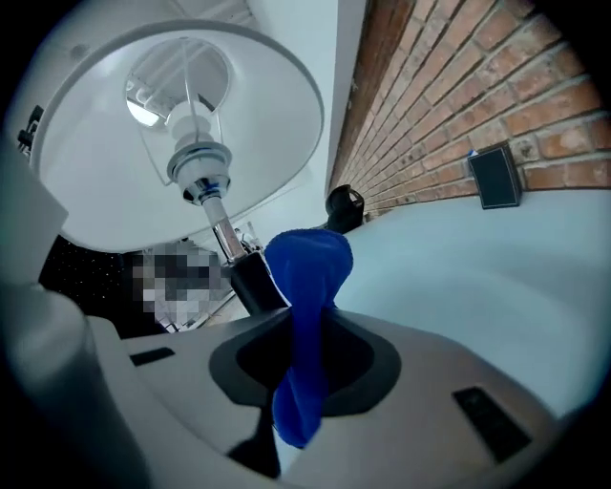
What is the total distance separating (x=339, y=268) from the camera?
10.5 cm

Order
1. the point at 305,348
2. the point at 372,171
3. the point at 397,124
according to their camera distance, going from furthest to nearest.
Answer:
1. the point at 372,171
2. the point at 397,124
3. the point at 305,348

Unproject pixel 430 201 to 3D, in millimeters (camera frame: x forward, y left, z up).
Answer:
(512, -544, 166)

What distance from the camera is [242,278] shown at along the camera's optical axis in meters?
0.105

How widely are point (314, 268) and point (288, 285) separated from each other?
22 mm

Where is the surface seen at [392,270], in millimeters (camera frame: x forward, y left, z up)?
(234, -155, -56)

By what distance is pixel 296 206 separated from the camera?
449.9 cm

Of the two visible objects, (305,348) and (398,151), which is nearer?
(305,348)

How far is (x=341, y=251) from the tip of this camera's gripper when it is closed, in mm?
55

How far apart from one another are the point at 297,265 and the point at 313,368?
78 millimetres

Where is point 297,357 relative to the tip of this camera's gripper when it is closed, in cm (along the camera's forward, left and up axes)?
(-1.9, 0.0, -3.2)

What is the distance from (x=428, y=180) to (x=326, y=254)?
65.5 centimetres

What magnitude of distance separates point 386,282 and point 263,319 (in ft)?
0.682

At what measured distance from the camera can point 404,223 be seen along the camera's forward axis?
0.440m

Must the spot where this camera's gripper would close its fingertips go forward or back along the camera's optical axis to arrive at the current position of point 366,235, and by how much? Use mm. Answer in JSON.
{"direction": "forward", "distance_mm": 458}

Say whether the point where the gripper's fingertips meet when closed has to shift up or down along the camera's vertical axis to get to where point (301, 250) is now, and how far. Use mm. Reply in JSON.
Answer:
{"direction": "up", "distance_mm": 45}

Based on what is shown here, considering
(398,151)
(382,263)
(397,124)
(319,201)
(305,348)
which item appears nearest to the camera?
(305,348)

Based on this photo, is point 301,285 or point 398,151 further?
point 398,151

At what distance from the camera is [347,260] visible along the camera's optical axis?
4.28 inches

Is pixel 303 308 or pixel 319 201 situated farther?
pixel 319 201

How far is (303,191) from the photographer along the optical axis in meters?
4.428

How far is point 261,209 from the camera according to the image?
4560 millimetres

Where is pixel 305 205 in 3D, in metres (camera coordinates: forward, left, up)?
(4.478, 0.029, 1.070)

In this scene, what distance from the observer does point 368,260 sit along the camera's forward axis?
33.4 centimetres

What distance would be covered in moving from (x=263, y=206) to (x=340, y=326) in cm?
481.6

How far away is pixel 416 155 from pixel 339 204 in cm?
50.9

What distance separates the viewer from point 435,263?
7.10 inches
